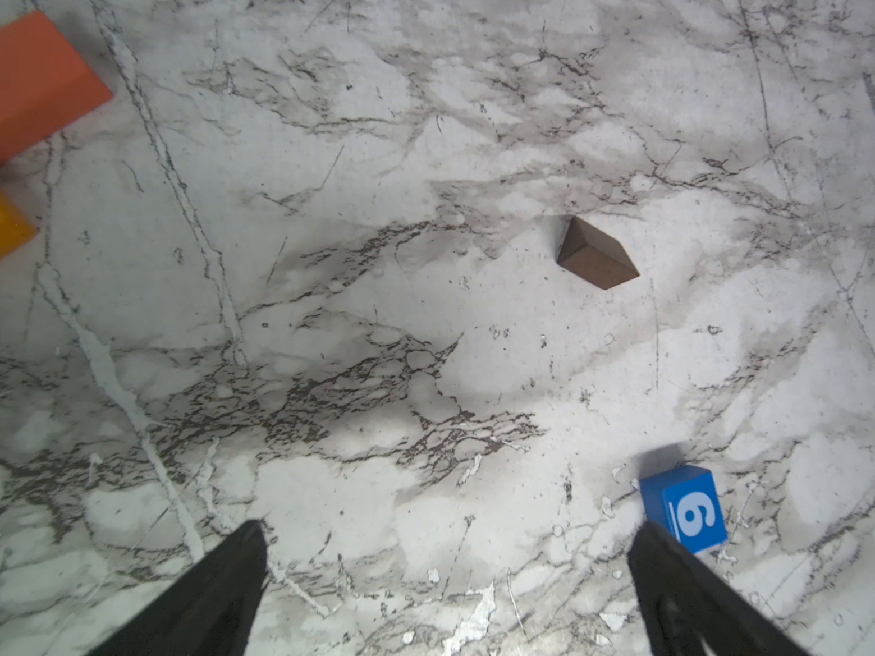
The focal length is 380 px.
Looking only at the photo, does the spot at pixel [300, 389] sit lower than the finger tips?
No
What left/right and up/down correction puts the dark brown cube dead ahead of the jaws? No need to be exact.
Right 69 millimeters, up 38 millimeters
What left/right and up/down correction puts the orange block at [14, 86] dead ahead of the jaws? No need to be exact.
Left 159 millimeters, up 100 millimeters
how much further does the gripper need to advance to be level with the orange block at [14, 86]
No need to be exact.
Around 104 millimeters
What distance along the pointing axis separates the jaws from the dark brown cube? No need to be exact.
Around 104 millimeters
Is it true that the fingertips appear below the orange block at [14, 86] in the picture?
Yes
